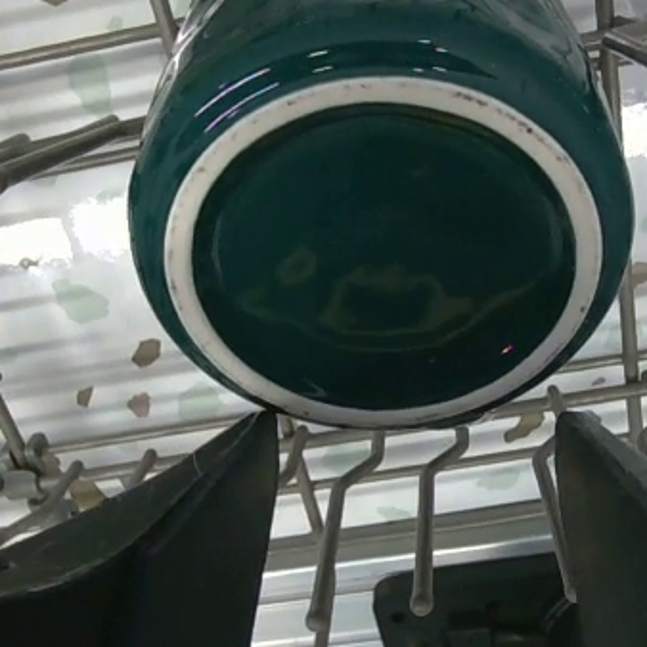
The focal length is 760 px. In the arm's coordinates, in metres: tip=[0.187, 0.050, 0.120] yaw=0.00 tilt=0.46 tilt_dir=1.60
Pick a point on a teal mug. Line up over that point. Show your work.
Teal mug: at (379, 198)
Going straight down, the gripper lands at: (423, 254)
Gap right in the image ≈ -0.005 m
Gap up in the image ≈ 0.050 m
Image right, in the arm's axes = (cos(yaw), sin(yaw)) = (cos(0.00), sin(0.00)) = (1.000, 0.000)
Image up, in the arm's axes = (-sin(yaw), cos(yaw)) = (0.000, 1.000)
Move = gap right × image right + gap up × image up = -0.005 × (1.000, 0.000) + 0.050 × (0.000, 1.000) = (-0.005, 0.050) m
Goal = tip + move = (0.187, 0.050) + (-0.005, 0.050) = (0.182, 0.100) m
Distance to move = √((-0.005)² + 0.050²) = 0.050 m
Lined up before the move (within 0.02 m)? 0.050 ≥ 0.02, so no
